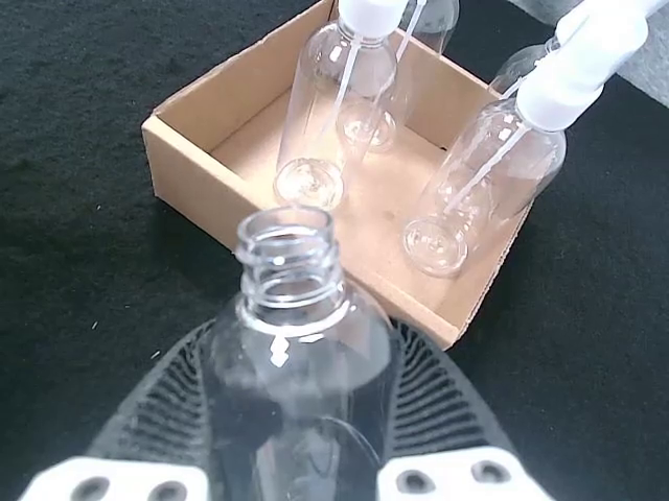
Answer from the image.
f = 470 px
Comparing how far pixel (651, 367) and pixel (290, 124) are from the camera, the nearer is pixel (290, 124).
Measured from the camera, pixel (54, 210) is 21.9 cm away.
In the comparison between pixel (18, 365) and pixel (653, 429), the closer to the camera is pixel (18, 365).
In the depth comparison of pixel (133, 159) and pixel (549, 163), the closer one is pixel (549, 163).
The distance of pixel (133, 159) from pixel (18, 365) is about 10.8 cm.
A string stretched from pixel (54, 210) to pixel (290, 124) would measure 11.5 cm.
